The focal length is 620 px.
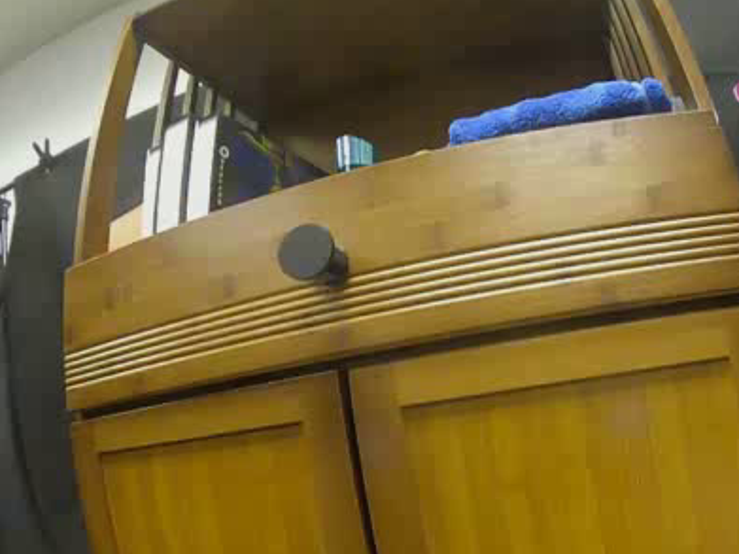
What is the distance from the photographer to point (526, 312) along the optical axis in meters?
0.374

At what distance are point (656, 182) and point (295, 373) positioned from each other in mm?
294

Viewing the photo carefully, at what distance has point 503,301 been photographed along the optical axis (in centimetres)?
38.3

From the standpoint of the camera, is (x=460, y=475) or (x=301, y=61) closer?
(x=460, y=475)

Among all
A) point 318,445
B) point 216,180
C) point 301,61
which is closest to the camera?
point 318,445

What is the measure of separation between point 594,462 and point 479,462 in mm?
74

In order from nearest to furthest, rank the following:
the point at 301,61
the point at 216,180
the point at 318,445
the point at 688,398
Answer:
the point at 688,398, the point at 318,445, the point at 216,180, the point at 301,61

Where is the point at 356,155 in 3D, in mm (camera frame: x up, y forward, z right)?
(177, 772, -22)

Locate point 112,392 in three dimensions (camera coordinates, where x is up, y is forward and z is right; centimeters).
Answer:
(-9.6, 47.3, -22.1)

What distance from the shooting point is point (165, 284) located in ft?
1.610

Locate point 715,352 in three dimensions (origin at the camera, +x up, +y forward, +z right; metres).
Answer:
(-0.046, 0.323, 0.209)

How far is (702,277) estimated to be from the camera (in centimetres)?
34.0

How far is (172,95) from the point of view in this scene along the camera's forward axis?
81.8cm

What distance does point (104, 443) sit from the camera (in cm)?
46.6

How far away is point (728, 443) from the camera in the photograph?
0.998 feet

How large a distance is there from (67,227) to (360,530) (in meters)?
1.116

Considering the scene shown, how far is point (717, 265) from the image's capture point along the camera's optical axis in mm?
339

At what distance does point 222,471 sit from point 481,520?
199mm

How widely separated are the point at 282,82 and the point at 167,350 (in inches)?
25.26

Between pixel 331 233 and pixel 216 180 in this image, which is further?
pixel 216 180

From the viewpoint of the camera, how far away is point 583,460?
337 millimetres

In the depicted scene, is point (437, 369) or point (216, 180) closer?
point (437, 369)

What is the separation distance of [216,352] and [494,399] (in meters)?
0.212
